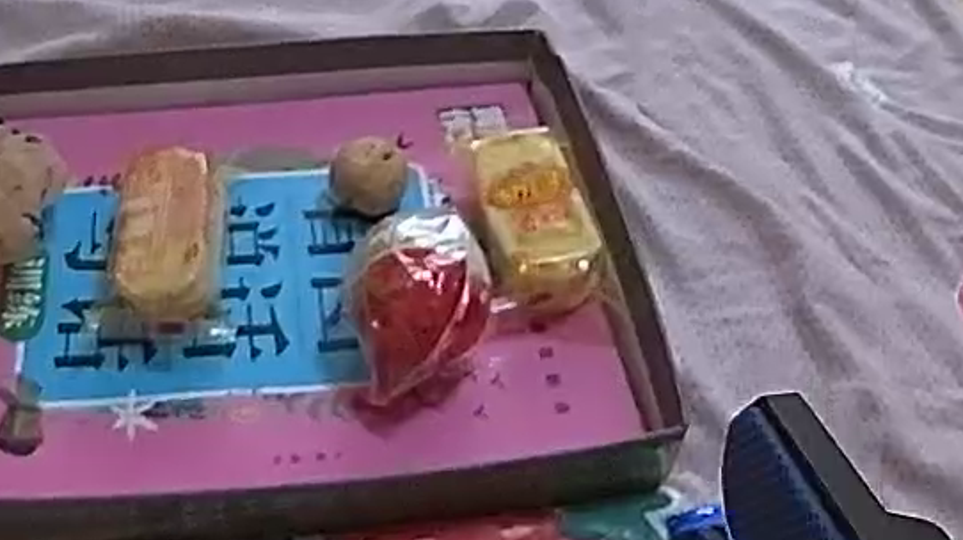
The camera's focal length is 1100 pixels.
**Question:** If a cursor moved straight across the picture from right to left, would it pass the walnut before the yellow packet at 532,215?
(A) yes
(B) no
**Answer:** (B)

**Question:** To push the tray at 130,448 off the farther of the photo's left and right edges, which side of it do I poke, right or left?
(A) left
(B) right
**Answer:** (A)

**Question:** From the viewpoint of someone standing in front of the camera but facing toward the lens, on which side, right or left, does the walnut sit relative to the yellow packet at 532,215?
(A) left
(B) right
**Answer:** (B)

